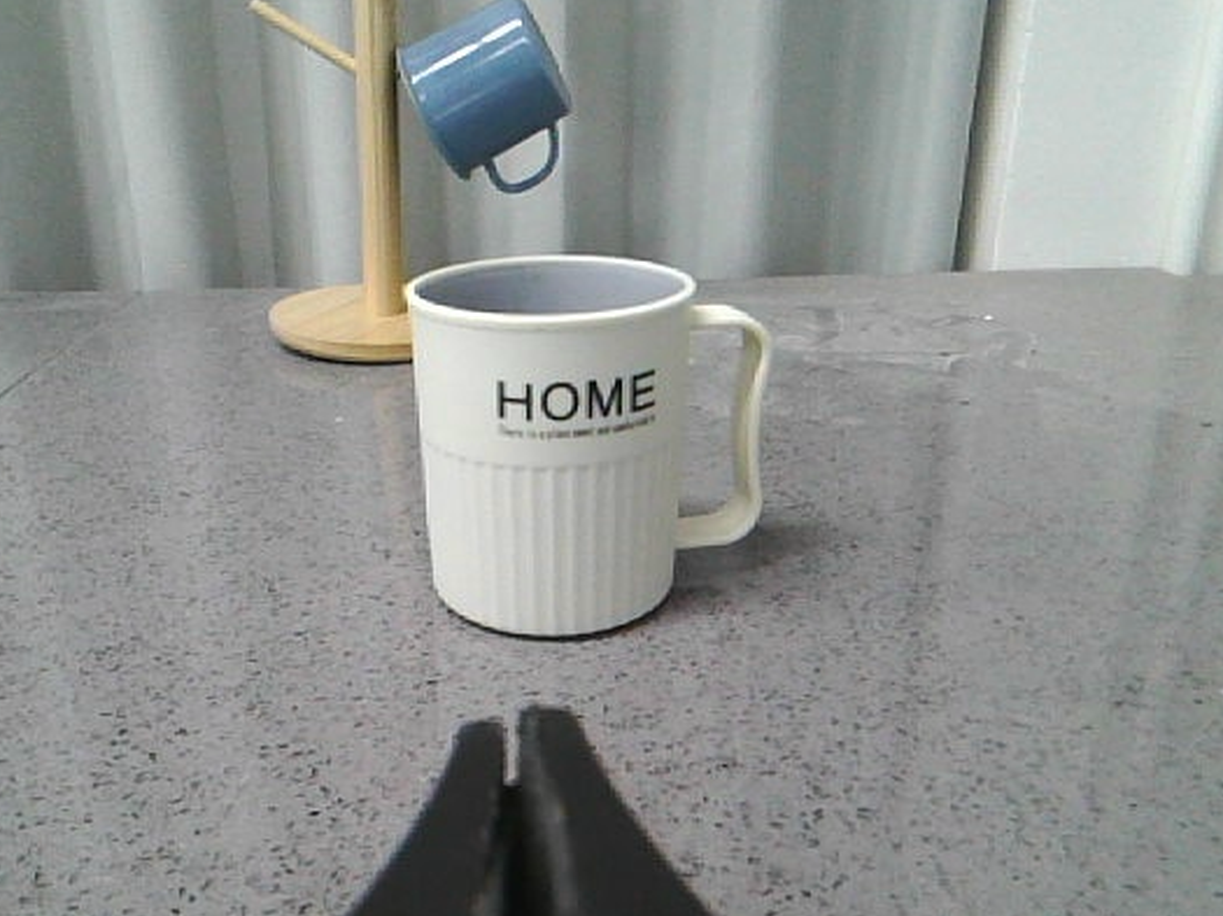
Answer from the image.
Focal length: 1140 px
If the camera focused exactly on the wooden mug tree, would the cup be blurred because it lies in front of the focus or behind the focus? in front of the focus
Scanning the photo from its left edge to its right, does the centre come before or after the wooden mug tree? after
